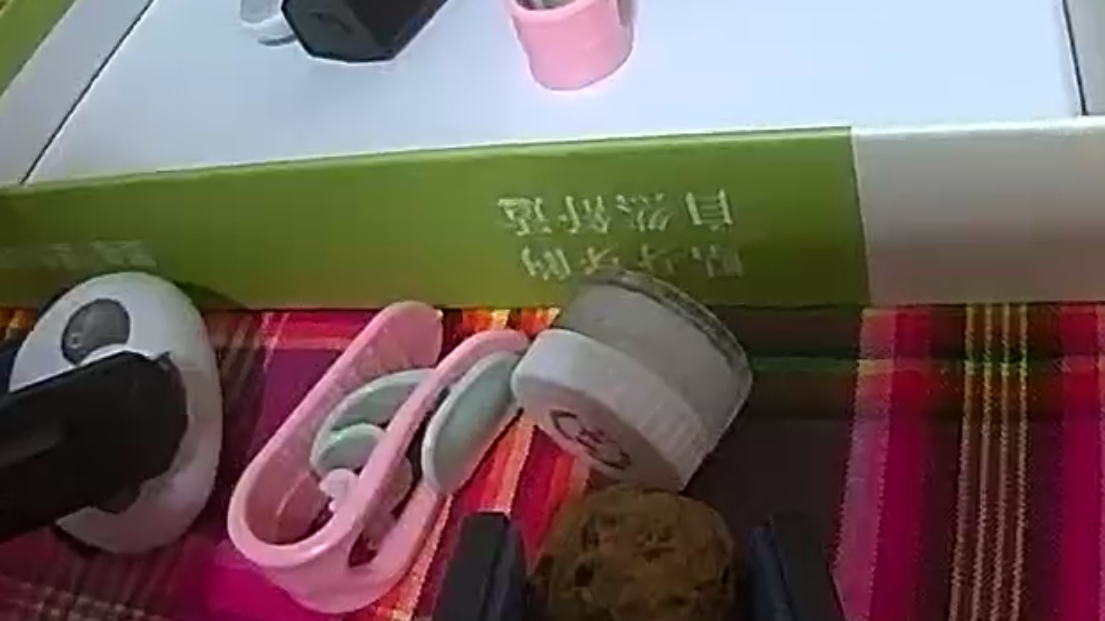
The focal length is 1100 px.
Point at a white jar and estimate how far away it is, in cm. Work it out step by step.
Pixel: (634, 397)
Opposite edges: (554, 320), (721, 438)
Span in pixels = √((721 - 554)² + (438 - 320)²) = 204 px
True span ≈ 2.6 cm
Distance = focal length × true span / span in pixels = 1100 × 2.6 / 204 = 14.0 cm
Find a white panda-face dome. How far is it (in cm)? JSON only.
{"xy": [182, 351], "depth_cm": 16.0}
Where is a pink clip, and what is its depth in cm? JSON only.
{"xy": [367, 468], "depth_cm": 14.1}
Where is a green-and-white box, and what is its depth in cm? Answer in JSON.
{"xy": [990, 219], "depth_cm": 13.7}
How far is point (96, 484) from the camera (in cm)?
14.0
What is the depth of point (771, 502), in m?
0.142
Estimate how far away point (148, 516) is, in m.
0.155
